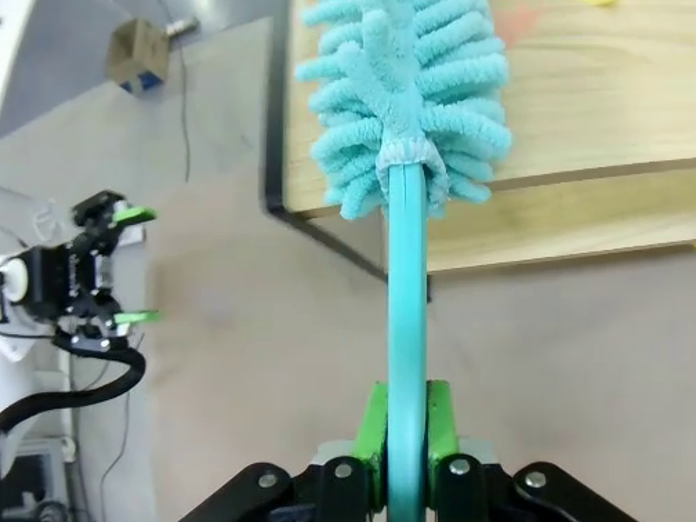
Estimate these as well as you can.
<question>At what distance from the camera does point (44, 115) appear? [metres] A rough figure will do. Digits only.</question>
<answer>2.2</answer>
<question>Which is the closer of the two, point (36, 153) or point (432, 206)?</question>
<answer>point (432, 206)</answer>
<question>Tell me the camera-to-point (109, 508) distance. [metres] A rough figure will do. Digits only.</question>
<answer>1.6</answer>
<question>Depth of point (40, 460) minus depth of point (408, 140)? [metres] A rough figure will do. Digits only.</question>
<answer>1.4</answer>
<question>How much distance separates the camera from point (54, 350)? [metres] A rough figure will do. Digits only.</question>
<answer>1.8</answer>
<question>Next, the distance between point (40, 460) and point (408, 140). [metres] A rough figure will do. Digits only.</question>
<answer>2.0</answer>
